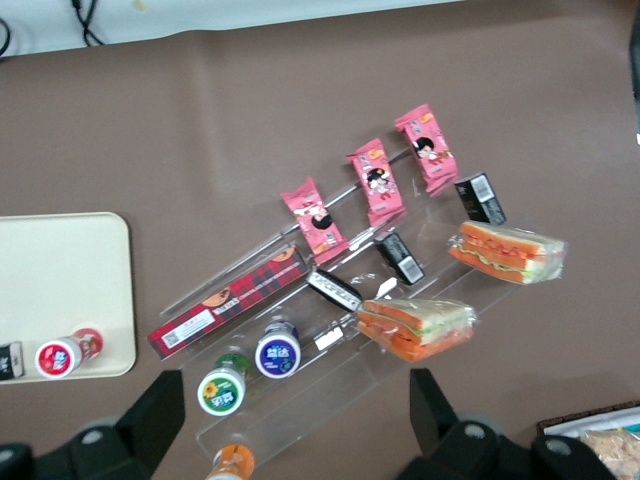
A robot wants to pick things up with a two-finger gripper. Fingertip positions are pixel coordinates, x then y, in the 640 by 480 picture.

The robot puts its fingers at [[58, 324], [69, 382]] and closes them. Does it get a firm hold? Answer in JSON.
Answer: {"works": true}

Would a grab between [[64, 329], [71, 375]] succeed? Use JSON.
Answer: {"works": true}

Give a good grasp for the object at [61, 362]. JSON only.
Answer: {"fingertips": [[58, 331], [81, 374]]}

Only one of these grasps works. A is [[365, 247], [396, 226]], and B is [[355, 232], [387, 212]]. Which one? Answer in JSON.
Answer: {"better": "A", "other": "misses"}

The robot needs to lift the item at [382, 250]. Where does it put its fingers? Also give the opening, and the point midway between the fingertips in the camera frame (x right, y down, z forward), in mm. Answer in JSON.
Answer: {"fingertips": [[369, 246], [404, 238]], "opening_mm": 50, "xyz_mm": [86, 2, 531]}

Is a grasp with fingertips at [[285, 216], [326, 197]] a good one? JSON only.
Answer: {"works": true}

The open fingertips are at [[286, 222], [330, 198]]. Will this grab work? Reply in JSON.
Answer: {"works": true}

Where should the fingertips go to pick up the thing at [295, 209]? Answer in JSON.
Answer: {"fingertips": [[284, 217], [341, 221]]}

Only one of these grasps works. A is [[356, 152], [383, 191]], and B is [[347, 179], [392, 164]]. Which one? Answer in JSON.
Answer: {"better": "B", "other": "finger_hits_object"}

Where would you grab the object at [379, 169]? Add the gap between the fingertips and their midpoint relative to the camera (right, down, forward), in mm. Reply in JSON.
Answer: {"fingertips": [[351, 191], [396, 174]], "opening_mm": 76, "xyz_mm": [78, -91, 606]}

